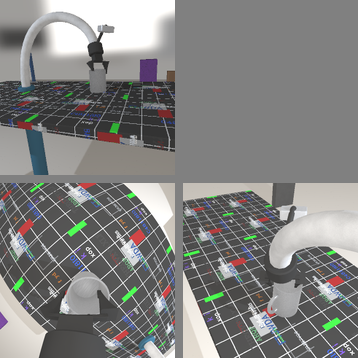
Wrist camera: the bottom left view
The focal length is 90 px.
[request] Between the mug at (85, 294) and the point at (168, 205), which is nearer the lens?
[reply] the mug at (85, 294)
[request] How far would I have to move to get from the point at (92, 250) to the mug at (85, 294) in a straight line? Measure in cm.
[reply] 12.4cm
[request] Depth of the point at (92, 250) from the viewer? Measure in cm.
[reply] 25.5cm
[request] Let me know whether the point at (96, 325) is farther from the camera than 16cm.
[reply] yes
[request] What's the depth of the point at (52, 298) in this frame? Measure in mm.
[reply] 260mm
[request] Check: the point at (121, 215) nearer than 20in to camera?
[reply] yes
